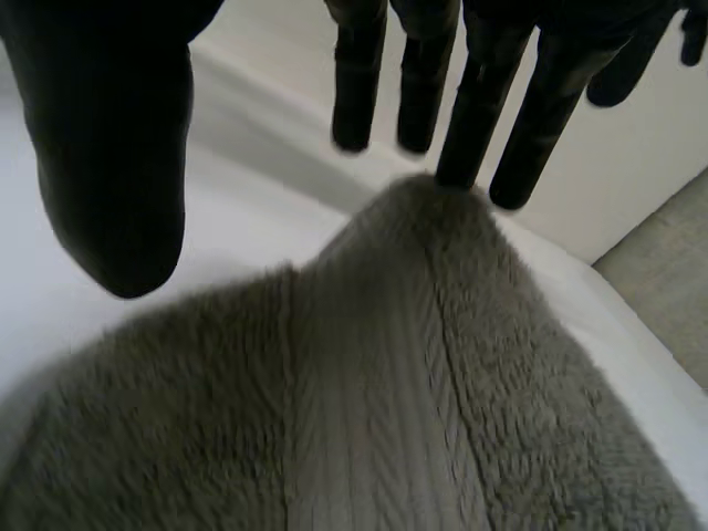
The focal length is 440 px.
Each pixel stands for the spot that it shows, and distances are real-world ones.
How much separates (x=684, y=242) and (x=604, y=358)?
1.254 ft

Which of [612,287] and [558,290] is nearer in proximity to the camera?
[558,290]

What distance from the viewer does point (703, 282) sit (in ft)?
2.245

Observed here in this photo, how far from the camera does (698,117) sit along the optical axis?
0.663 metres

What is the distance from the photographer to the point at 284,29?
1.670ft

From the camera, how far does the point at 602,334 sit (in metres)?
0.561

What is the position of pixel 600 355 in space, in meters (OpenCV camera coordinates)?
(0.288, 0.108, 0.499)

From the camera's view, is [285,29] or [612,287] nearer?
[285,29]

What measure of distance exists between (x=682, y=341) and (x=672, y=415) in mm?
252

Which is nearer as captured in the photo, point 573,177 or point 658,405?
point 658,405

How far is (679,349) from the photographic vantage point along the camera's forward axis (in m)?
0.679

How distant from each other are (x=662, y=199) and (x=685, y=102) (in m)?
0.183

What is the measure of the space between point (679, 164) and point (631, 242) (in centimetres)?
15.7

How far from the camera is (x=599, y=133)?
650 millimetres

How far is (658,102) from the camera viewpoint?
24.90 inches

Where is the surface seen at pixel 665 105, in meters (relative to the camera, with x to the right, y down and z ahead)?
(0.467, -0.232, 0.639)

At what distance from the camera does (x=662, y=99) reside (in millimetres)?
631

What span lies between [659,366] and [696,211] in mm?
308

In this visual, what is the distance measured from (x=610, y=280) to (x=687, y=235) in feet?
0.466

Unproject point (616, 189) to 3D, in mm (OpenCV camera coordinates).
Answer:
(449, -122, 728)

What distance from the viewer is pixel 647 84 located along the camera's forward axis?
2.003 feet
